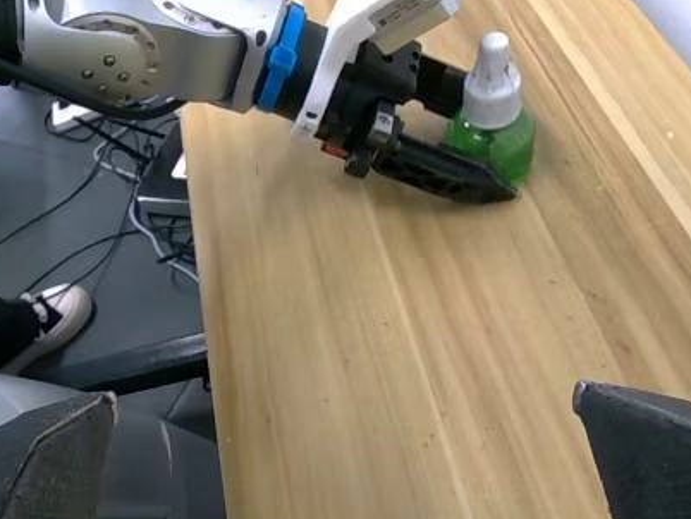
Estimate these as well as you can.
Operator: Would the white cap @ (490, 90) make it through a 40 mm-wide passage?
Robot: yes
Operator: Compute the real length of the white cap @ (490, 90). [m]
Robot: The estimated length of the white cap @ (490, 90) is 0.048 m.
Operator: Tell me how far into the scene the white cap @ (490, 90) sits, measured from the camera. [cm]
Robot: The distance from the camera to the white cap @ (490, 90) is 33.9 cm.
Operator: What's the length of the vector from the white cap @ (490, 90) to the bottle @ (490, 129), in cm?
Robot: Going straight from the white cap @ (490, 90) to the bottle @ (490, 129) covers 2.2 cm.
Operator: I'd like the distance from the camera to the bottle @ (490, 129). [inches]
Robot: Looking through the camera, the bottle @ (490, 129) is about 13.9 in away.
